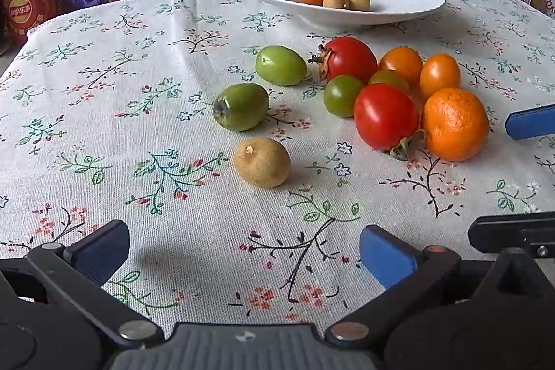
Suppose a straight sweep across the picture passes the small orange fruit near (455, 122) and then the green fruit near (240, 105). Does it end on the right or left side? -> left
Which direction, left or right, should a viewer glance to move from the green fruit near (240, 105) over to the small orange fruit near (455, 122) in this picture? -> right
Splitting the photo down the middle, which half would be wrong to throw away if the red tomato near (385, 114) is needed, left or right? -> right
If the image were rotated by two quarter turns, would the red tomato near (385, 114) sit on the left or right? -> left
